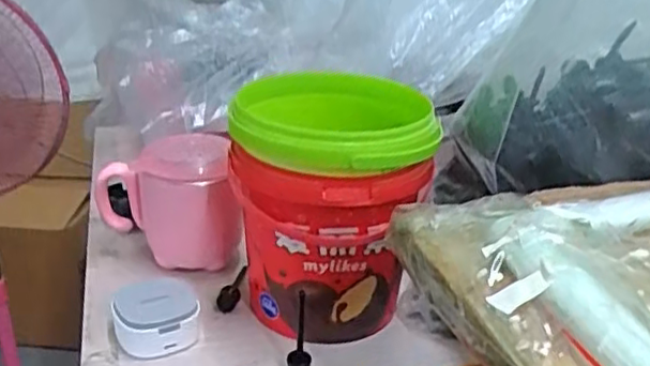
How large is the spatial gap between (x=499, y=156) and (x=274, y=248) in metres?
0.151

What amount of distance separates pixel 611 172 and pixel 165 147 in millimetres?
313

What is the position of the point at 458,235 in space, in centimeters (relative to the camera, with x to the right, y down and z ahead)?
(6.3, 2.5, 33.3)

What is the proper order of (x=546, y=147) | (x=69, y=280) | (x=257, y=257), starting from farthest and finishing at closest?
(x=69, y=280) → (x=257, y=257) → (x=546, y=147)

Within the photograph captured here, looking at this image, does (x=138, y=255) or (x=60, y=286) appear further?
(x=60, y=286)

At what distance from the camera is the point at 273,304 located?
48.1cm

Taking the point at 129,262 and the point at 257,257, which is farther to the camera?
the point at 129,262

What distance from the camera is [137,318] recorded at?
0.458 metres

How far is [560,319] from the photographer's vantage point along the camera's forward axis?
26.6 centimetres

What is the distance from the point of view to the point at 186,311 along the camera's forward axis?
1.506 ft

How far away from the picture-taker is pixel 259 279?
0.485 meters

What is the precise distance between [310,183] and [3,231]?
3.719 feet

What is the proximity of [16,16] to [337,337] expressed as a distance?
64.6 centimetres

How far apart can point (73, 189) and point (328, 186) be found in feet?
4.301

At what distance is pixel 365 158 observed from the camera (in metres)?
0.409

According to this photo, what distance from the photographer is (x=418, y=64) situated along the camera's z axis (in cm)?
56.8

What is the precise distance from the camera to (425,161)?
0.445 m

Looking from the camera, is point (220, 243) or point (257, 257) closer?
point (257, 257)

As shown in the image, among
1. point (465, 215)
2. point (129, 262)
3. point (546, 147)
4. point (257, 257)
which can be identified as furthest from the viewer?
point (129, 262)

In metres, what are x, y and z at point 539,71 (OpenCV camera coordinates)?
(0.146, -0.076, 0.489)

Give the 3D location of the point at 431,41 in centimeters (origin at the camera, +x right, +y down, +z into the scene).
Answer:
(8.4, -11.3, 56.9)

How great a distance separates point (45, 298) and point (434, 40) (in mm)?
1046

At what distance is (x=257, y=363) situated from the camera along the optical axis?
17.90 inches
